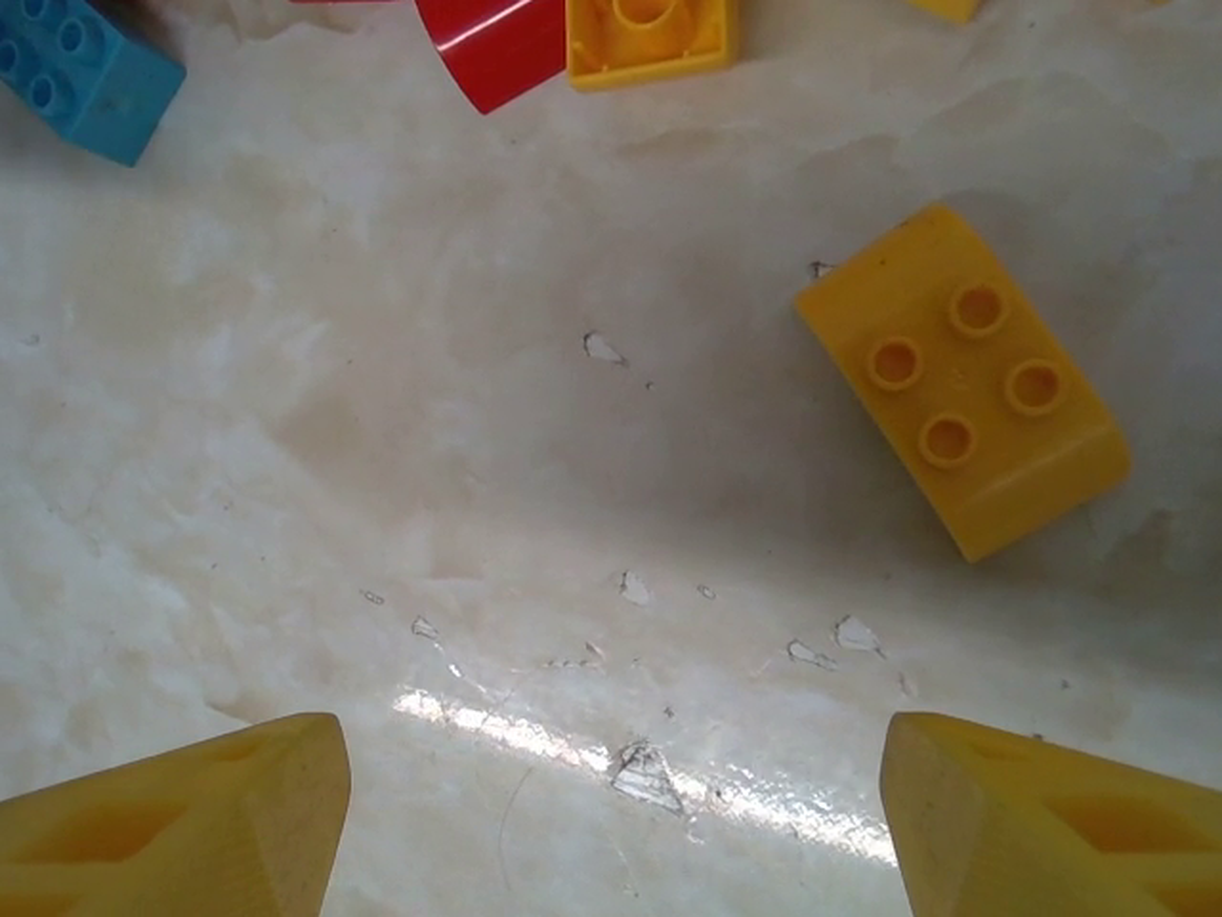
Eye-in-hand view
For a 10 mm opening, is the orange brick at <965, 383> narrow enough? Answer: No.
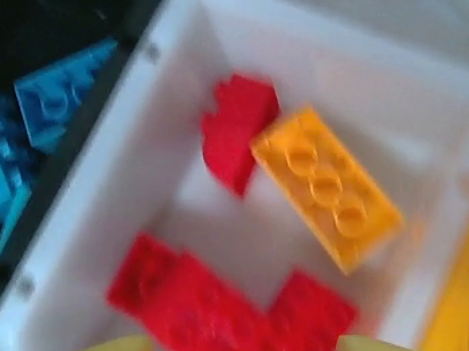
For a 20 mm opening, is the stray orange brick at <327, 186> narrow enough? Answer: No.
